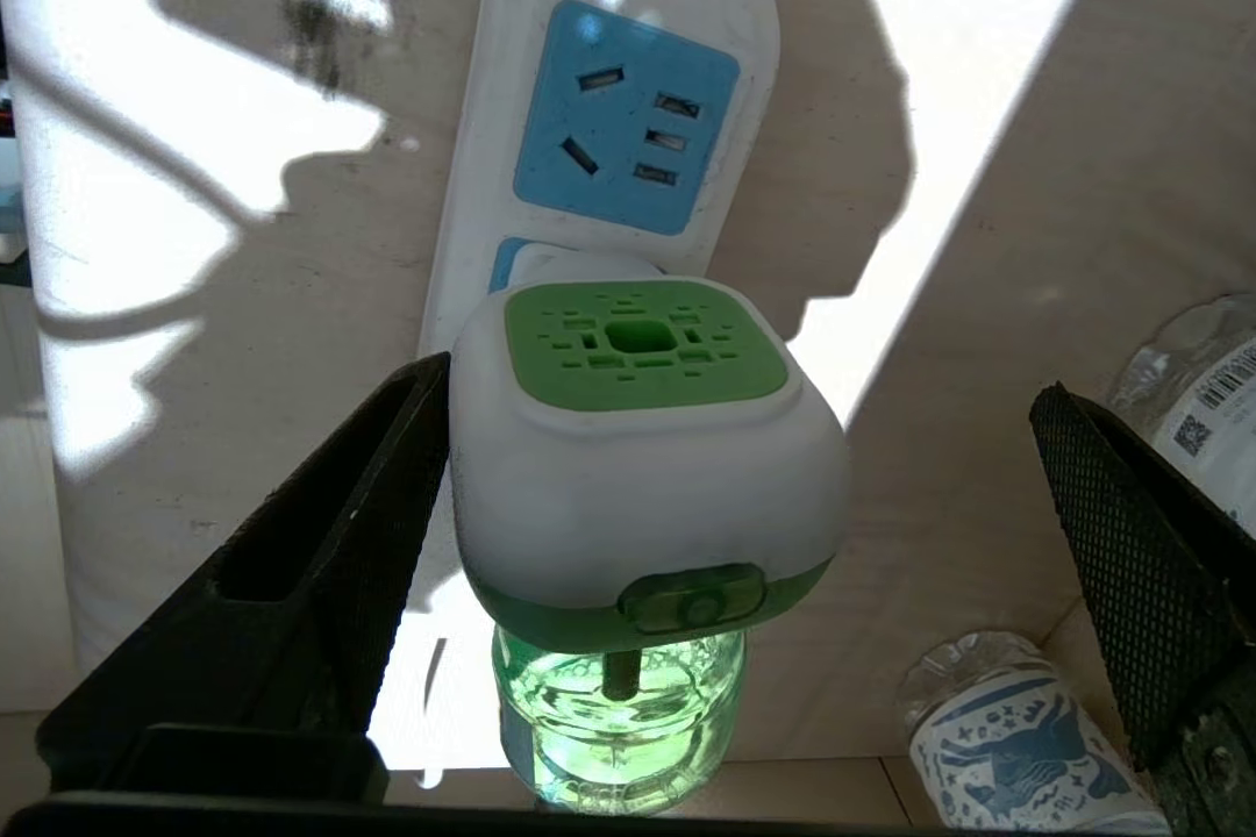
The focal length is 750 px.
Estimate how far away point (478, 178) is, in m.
0.159
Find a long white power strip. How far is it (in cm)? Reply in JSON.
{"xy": [487, 209], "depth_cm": 16.1}
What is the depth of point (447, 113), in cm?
15.4
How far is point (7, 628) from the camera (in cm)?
121.4
